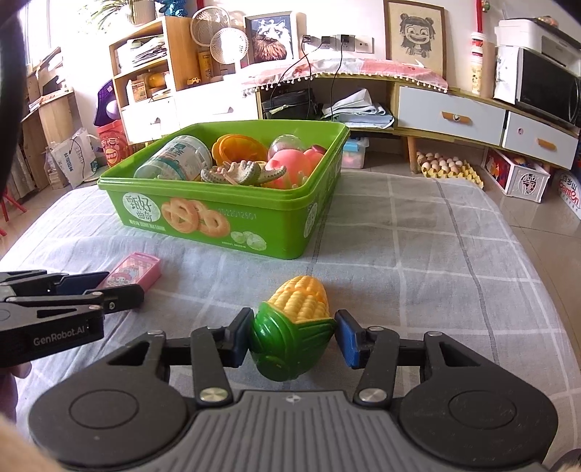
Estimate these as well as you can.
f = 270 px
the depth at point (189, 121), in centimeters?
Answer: 107.0 centimetres
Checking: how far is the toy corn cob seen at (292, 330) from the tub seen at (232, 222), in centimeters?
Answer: 13.1 centimetres
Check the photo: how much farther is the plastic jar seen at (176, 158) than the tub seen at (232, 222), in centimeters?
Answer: 4.6 centimetres
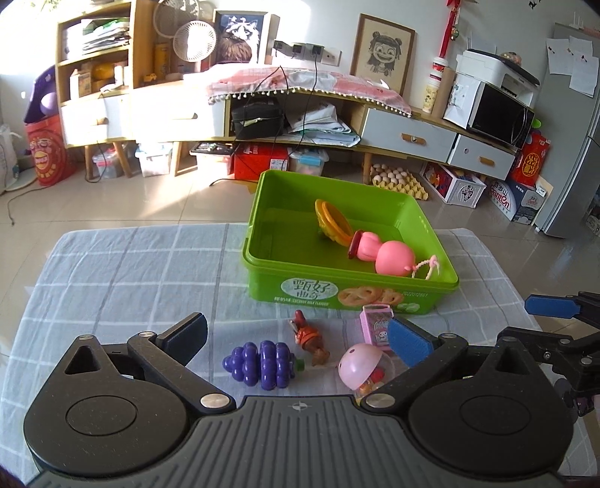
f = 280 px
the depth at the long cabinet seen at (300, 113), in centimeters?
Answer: 108.5 centimetres
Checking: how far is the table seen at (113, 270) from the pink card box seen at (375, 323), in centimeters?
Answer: 33.3 centimetres
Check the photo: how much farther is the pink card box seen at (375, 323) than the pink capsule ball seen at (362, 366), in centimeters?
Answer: 6.5 centimetres
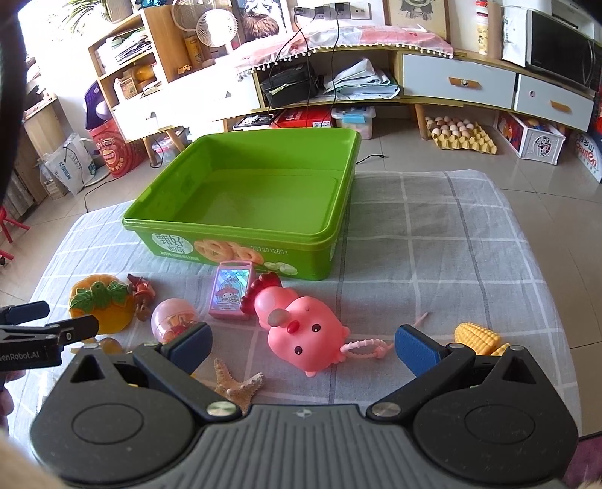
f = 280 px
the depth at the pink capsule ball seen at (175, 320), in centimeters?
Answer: 21.6 centimetres
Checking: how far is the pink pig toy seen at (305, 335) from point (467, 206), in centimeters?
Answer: 26.3 centimetres
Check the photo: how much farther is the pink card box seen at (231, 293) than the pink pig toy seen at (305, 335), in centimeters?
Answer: 6.8 centimetres
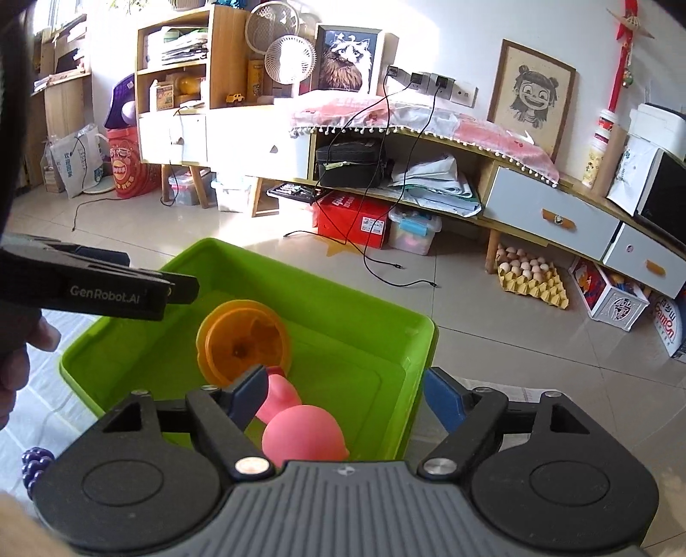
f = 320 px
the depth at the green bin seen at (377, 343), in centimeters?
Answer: 29.5 centimetres
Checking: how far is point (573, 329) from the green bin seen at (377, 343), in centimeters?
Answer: 94.6 centimetres
